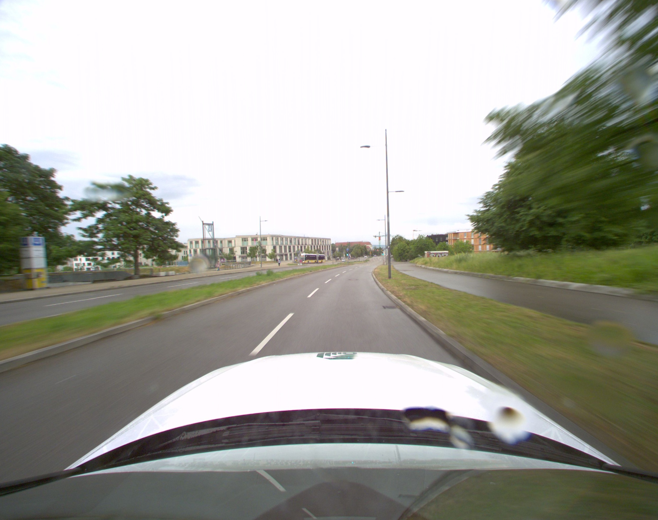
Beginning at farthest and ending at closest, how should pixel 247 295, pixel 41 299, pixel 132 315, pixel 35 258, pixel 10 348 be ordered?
pixel 35 258 → pixel 41 299 → pixel 247 295 → pixel 132 315 → pixel 10 348

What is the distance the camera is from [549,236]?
1301 centimetres

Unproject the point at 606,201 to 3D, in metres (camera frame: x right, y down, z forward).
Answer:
(2.04, -0.42, 1.84)

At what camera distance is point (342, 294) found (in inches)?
426

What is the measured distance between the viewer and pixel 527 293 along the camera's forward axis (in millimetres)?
8377

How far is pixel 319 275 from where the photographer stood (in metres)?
24.2

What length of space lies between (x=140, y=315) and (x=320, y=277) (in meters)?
15.1

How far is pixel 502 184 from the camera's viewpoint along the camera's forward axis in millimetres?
2669

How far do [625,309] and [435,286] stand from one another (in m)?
6.03

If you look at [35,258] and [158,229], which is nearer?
[35,258]

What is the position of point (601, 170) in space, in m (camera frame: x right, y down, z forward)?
(2.92, -0.94, 2.68)

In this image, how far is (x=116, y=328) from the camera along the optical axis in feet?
17.0

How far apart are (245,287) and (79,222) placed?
22.9 m

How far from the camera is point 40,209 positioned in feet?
87.5

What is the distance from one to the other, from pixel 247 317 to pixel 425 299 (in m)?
5.55

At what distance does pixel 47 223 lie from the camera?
27066mm

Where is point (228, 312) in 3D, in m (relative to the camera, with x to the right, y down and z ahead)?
(-3.10, 1.56, 7.22)

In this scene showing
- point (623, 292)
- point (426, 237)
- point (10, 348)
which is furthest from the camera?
point (426, 237)

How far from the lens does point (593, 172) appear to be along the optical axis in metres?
2.51

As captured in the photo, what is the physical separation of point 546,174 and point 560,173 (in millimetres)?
331

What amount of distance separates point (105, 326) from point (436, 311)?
7.61 meters

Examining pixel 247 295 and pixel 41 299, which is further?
pixel 41 299

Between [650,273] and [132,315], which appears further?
[650,273]
